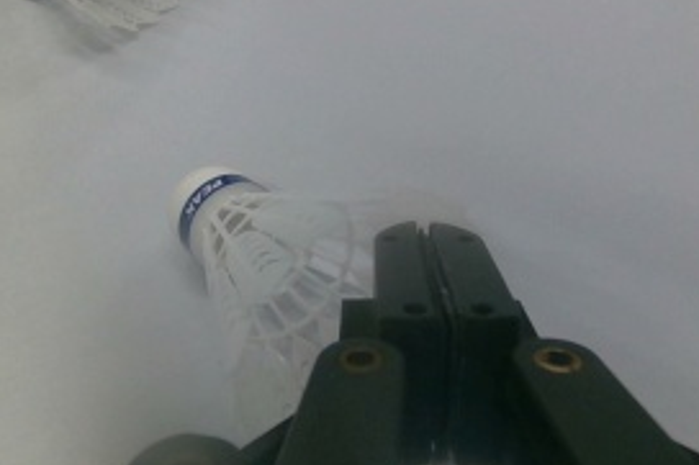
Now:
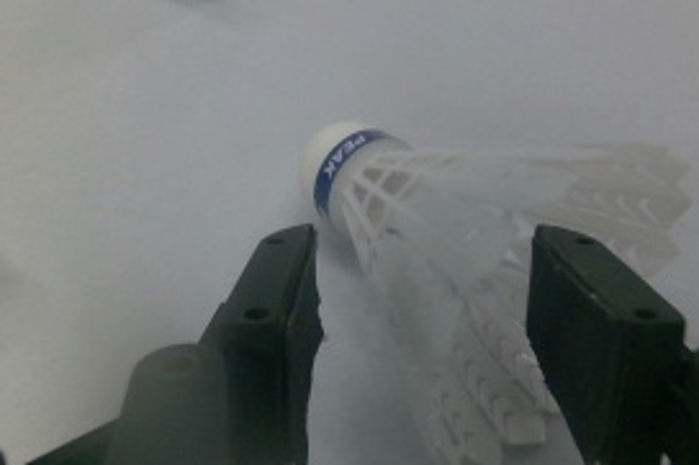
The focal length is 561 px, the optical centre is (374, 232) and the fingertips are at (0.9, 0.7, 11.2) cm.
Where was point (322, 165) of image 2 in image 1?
[184, 206]
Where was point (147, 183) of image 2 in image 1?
[34, 224]
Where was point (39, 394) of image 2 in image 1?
out of view
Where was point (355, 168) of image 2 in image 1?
[213, 208]
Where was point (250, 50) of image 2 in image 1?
[140, 99]
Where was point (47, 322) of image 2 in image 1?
out of view
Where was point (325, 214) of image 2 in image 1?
[187, 249]
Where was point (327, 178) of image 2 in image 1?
[188, 218]
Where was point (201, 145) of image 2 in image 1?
[88, 187]
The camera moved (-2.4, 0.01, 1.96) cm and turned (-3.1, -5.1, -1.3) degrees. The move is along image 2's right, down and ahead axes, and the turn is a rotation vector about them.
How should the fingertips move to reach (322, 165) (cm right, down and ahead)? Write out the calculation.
Same point in image 1: (184, 206)
Lens distortion: small
With the camera's turn undone = (184, 206) rotated by (3.1, 5.1, 1.3) degrees = (238, 173)
Parallax in x = 238 - 322 = -84 px
Pixels from centre = 238 - 374 = -136 px
Depth = (focal length · move right - pixels from centre · move ahead) / parallax = (561 · (-2.4) - (-136) · 1.96) / (-84) = (-1346.4 - (-266.56)) / (-84) = -1079.84 / (-84) = 12.9 cm
Right of the camera = (x - centre x) · depth / focal length = (322 - 374) · 12.9 / 561 = -1.2 cm
Down from the camera = (y - centre y) · depth / focal length = (165 - 232) · 12.9 / 561 = -1.5 cm
Offset = (right, down, depth) - fingertips = (-1.2, -1.5, 12.9) - (0.9, 0.7, 11.2) = (-2.1, -2.2, 1.7) cm
Between the fingers? no
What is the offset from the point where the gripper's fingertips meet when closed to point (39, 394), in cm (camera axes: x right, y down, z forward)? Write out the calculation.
Same point in image 1: out of view, so can't triangulate
Depth by eye ≈ 12.7 cm
Right of the camera = (x - centre x) · depth / focal length = (39 - 374) · 12.7 / 561 = -7.6 cm
Down from the camera = (y - centre y) · depth / focal length = (394 - 232) · 12.7 / 561 = 3.7 cm
Offset = (right, down, depth) - fingertips = (-7.6, 3.7, 12.7) - (0.9, 0.7, 11.2) = (-8.5, 3.0, 1.5) cm
Between the fingers? no
